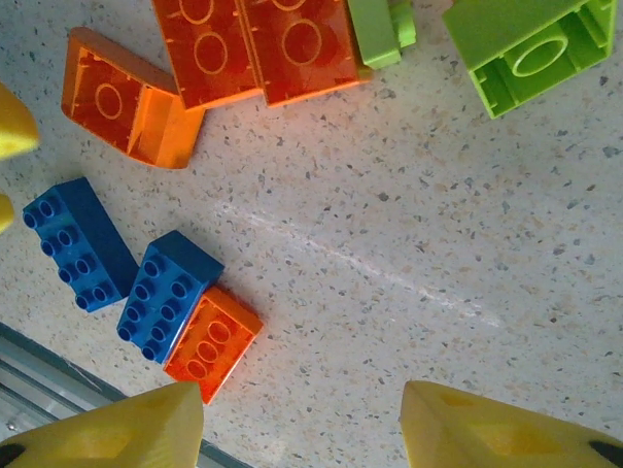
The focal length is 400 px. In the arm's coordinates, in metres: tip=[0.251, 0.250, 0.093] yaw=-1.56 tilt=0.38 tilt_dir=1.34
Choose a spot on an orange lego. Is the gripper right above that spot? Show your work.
Orange lego: pixel (118, 97)
Where the gripper would land: (372, 265)
Gap right in the picture ≈ -0.096 m
Gap up in the picture ≈ 0.067 m
Picture right, in the arm's axes = (cos(yaw), sin(yaw)) = (cos(-1.56), sin(-1.56)) = (0.011, -1.000)
Picture up, in the arm's axes = (-sin(yaw), cos(yaw)) = (1.000, 0.011)
Move = gap right × picture right + gap up × picture up = -0.096 × (0.011, -1.000) + 0.067 × (1.000, 0.011) = (0.066, 0.097) m
Target = tip + move = (0.251, 0.250) + (0.066, 0.097) = (0.317, 0.347) m
Length of the move = √(0.066² + 0.097²) = 0.117 m
Lined up (within 0.02 m)? 0.117 ≥ 0.02, so no
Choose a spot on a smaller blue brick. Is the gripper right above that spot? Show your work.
Smaller blue brick: pixel (175, 273)
Where the gripper would land: (372, 265)
Gap right in the picture ≈ -0.084 m
Gap up in the picture ≈ -0.008 m
Picture right, in the arm's axes = (cos(yaw), sin(yaw)) = (cos(-1.56), sin(-1.56)) = (0.011, -1.000)
Picture up, in the arm's axes = (-sin(yaw), cos(yaw)) = (1.000, 0.011)
Move = gap right × picture right + gap up × picture up = -0.084 × (0.011, -1.000) + (-0.008) × (1.000, 0.011) = (-0.009, 0.084) m
Target = tip + move = (0.251, 0.250) + (-0.009, 0.084) = (0.242, 0.334) m
Length of the move = √((-0.009)² + 0.084²) = 0.084 m
Lined up (within 0.02 m)? 0.084 ≥ 0.02, so no
